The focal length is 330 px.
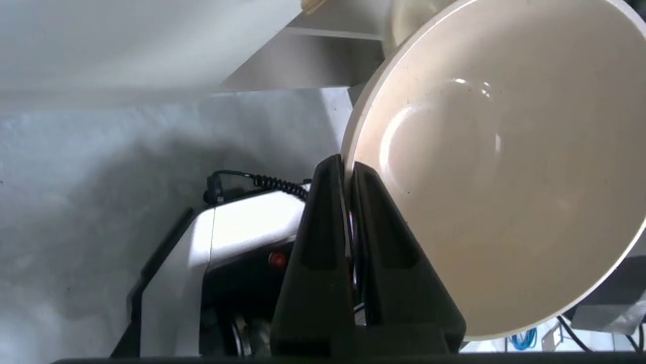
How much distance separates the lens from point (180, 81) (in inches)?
16.69

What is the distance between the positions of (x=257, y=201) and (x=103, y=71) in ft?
1.130

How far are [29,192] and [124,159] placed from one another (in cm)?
15.2

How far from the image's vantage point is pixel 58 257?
1.854 ft

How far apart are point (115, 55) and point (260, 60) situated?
0.381 metres

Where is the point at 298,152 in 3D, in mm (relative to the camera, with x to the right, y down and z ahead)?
(-61, -86, 837)

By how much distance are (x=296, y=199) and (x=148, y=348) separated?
0.353 meters

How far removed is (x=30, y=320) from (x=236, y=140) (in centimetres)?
49.0

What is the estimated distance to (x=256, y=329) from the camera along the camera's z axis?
0.599 meters

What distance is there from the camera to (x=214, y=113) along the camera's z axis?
71.3cm

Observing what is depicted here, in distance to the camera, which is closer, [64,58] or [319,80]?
[64,58]

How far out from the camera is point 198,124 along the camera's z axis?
0.696 metres

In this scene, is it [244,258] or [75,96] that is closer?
[75,96]

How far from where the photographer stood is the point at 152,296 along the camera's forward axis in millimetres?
528

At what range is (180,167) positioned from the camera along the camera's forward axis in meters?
0.679

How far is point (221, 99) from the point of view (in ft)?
2.357

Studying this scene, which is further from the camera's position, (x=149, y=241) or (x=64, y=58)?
(x=149, y=241)

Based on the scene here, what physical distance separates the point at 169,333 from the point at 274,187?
0.308 metres

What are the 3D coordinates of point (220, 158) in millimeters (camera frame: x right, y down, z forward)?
(-226, -61, 725)

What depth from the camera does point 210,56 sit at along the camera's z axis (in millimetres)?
354

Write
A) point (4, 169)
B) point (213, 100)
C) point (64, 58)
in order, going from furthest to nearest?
point (213, 100), point (4, 169), point (64, 58)

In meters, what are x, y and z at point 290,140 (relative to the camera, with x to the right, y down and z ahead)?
(-0.080, -0.114, 0.820)

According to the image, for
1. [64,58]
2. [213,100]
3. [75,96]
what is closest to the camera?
[64,58]
